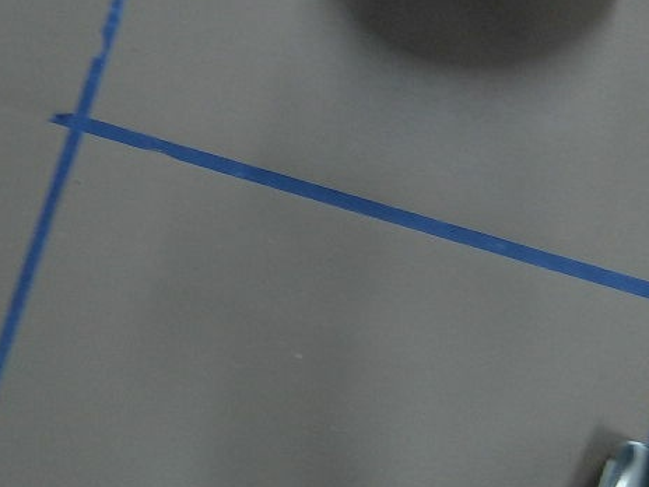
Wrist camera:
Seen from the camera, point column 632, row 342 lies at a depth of 39.2 cm.
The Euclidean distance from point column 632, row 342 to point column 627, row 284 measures 3.5 cm.
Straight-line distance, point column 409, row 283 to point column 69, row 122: 24.4 cm.
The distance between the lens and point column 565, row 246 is 40.0 cm.
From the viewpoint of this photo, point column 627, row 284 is 39.5 cm away.
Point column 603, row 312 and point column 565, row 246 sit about 4.5 cm from each other.
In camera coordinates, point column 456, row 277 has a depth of 40.1 cm.
